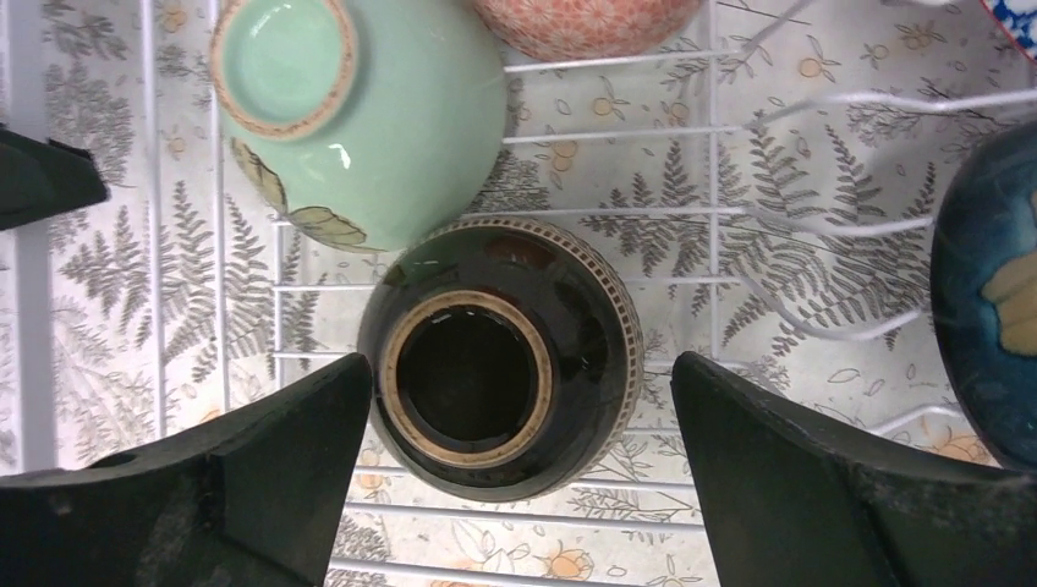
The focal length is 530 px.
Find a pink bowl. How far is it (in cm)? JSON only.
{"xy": [555, 29], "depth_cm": 19.0}
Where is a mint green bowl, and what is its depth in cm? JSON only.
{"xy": [361, 91], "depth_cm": 16.4}
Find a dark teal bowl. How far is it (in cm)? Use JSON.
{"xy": [988, 214], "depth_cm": 14.3}
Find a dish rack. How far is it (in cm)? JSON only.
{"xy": [27, 113], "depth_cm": 29.0}
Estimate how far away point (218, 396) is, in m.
0.274
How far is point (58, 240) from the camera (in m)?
0.288
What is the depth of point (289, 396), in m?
0.108
